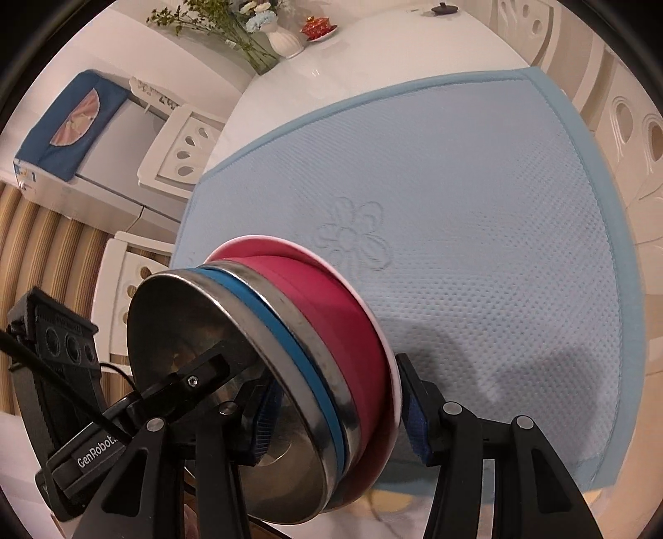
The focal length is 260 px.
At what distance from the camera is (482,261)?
193 millimetres

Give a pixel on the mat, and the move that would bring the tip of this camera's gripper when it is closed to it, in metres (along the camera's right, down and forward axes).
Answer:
(476,207), offset (0.133, -0.117, 0.075)

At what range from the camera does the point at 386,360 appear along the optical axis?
3.98 inches

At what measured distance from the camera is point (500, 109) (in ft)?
0.653

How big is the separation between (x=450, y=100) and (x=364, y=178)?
6.60 inches

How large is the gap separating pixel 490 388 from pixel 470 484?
6.19 inches

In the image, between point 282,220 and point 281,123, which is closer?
point 282,220

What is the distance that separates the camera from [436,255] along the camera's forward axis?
216 millimetres

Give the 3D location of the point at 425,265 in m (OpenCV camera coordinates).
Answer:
(0.083, -0.025, 0.220)

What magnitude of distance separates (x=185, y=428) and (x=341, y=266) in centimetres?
21.9

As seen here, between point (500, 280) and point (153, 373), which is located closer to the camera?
point (153, 373)

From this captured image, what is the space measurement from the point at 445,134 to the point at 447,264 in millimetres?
161

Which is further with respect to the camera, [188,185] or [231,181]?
[188,185]

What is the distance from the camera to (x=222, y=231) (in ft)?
1.324

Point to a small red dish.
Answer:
[316, 29]

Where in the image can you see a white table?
[373, 54]

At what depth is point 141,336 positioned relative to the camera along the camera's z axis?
0.114 m

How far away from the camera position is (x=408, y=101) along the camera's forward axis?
268 mm

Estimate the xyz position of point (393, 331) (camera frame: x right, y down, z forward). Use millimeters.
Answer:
(53, 34, 220)

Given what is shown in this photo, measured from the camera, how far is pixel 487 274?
0.189 m
